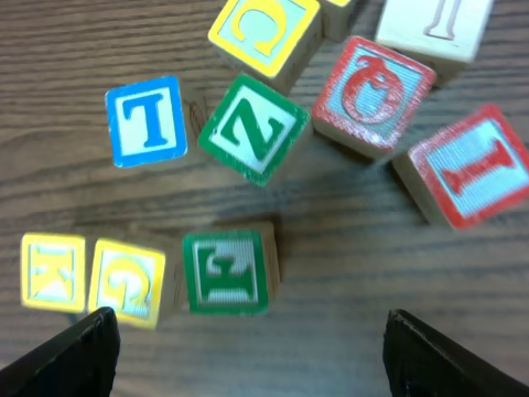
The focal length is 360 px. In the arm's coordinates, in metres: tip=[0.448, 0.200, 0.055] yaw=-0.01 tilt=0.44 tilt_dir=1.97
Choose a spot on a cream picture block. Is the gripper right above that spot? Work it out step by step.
Cream picture block: at (432, 29)
Where the gripper would land: (265, 295)
Error right in the image ≈ 0.052 m
Error up in the image ≈ 0.087 m
Image right, in the arm's axes = (cos(yaw), sin(yaw)) = (cos(-0.01), sin(-0.01)) = (1.000, -0.010)
Image up, in the arm's axes = (-sin(yaw), cos(yaw)) = (0.010, 1.000)
Move = error right × image right + error up × image up = 0.052 × (1.000, -0.010) + 0.087 × (0.010, 1.000) = (0.053, 0.086) m
Goal = tip + move = (0.448, 0.200) + (0.053, 0.086) = (0.501, 0.286) m
Distance to move = √(0.053² + 0.086²) = 0.101 m
Lined up (within 0.02 m)? 0.101 ≥ 0.02, so no
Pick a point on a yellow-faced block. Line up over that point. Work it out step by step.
Yellow-faced block: at (52, 255)
Where the gripper would land: (265, 295)
Error right in the image ≈ -0.085 m
Error up in the image ≈ 0.010 m
Image right, in the arm's axes = (cos(yaw), sin(yaw)) = (cos(-0.01), sin(-0.01)) = (1.000, -0.010)
Image up, in the arm's axes = (-sin(yaw), cos(yaw)) = (0.010, 1.000)
Move = error right × image right + error up × image up = -0.085 × (1.000, -0.010) + 0.010 × (0.010, 1.000) = (-0.085, 0.011) m
Goal = tip + move = (0.448, 0.200) + (-0.085, 0.011) = (0.363, 0.211) m
Distance to move = √((-0.085)² + 0.011²) = 0.086 m
Lined up already (within 0.02 m)? 0.086 ≥ 0.02, so no
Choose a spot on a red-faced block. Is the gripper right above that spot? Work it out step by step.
Red-faced block: at (378, 84)
Where the gripper would land: (265, 295)
Error right in the image ≈ 0.036 m
Error up in the image ≈ 0.070 m
Image right, in the arm's axes = (cos(yaw), sin(yaw)) = (cos(-0.01), sin(-0.01)) = (1.000, -0.010)
Image up, in the arm's axes = (-sin(yaw), cos(yaw)) = (0.010, 1.000)
Move = error right × image right + error up × image up = 0.036 × (1.000, -0.010) + 0.070 × (0.010, 1.000) = (0.037, 0.070) m
Goal = tip + move = (0.448, 0.200) + (0.037, 0.070) = (0.485, 0.270) m
Distance to move = √(0.037² + 0.070²) = 0.079 m
Lined up (within 0.02 m)? 0.079 ≥ 0.02, so no
